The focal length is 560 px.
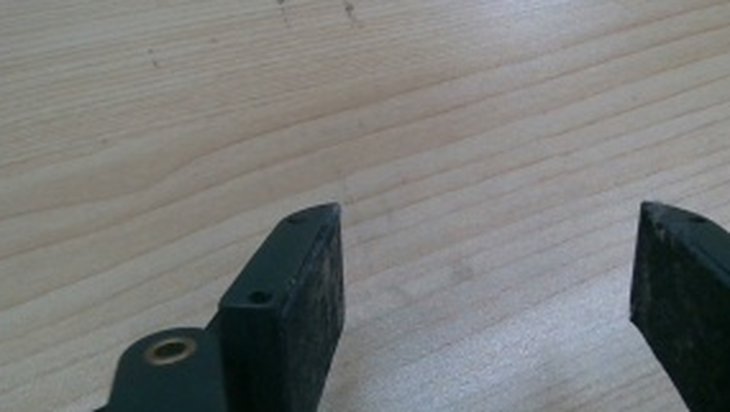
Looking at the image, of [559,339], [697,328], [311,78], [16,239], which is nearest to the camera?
[697,328]

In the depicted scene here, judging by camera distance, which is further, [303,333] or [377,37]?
[377,37]

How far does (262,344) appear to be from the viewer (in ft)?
0.236

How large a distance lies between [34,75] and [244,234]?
88 mm

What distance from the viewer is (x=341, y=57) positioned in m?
0.178

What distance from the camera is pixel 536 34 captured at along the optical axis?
0.180 meters

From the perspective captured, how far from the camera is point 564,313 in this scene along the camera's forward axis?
0.131 m

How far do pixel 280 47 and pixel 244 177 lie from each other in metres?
0.050

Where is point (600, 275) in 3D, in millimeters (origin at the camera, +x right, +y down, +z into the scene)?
(60, 18, 136)

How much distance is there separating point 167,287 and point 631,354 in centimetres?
11.3

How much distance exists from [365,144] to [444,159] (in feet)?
0.076

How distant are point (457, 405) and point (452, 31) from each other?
11.9cm

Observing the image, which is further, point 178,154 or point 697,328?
point 178,154

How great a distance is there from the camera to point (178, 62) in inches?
7.05

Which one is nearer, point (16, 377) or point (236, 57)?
point (16, 377)

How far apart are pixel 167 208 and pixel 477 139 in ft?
0.284

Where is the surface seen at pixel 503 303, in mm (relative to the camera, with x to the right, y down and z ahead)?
(34, 24, 134)

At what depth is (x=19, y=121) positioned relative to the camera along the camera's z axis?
17.0 centimetres

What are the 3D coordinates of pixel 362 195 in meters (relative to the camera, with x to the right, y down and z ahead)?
(0.000, -0.003, 0.151)

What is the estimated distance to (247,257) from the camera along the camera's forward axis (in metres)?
0.144

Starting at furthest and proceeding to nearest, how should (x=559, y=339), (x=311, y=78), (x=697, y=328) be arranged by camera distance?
(x=311, y=78) → (x=559, y=339) → (x=697, y=328)

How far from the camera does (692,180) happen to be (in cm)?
14.9

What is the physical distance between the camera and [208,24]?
18.8 centimetres
